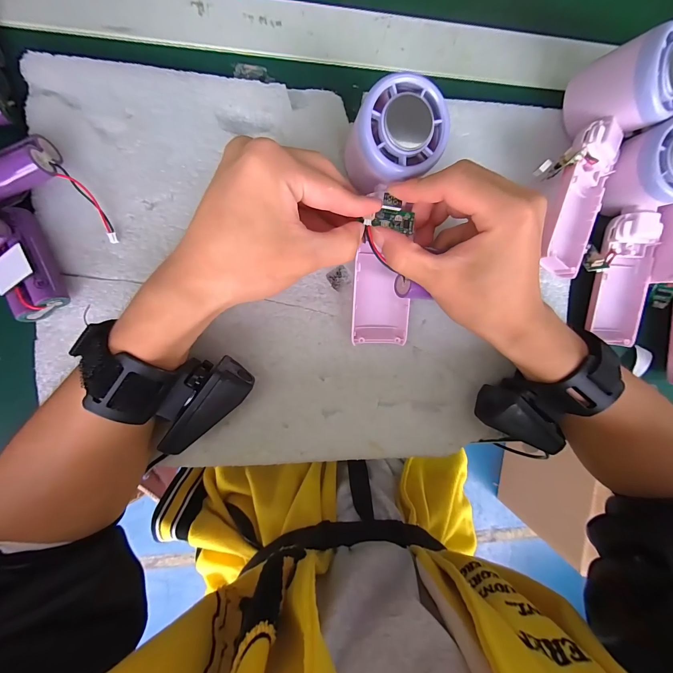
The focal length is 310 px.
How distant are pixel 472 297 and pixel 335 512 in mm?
297

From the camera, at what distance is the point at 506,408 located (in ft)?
0.73

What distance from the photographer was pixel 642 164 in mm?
217

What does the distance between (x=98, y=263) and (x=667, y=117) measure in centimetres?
40.6

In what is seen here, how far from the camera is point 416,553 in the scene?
0.30 m

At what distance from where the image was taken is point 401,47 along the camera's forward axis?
239mm

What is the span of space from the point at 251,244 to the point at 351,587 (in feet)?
0.91

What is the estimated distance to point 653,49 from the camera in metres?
0.19

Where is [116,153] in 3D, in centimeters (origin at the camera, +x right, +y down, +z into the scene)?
(-15.0, -12.5, 21.1)

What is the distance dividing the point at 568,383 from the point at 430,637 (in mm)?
198

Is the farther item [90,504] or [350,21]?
[350,21]

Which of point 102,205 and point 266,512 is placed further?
point 266,512

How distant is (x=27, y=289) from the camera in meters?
0.19

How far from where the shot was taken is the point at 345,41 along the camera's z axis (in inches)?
9.23

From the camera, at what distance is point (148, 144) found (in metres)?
0.21

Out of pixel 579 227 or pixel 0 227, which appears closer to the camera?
pixel 0 227

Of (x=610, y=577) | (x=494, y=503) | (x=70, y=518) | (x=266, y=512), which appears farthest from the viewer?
(x=494, y=503)

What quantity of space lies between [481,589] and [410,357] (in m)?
0.21

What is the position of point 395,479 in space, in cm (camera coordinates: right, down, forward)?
(8.0, 19.2, 41.2)

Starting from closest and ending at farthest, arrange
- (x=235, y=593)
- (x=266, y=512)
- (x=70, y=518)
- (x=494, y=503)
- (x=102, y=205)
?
(x=70, y=518)
(x=102, y=205)
(x=235, y=593)
(x=266, y=512)
(x=494, y=503)

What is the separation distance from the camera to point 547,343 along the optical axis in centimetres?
19.9

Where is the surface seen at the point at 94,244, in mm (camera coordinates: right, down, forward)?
(-166, -63, 211)

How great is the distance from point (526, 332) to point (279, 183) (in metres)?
0.17
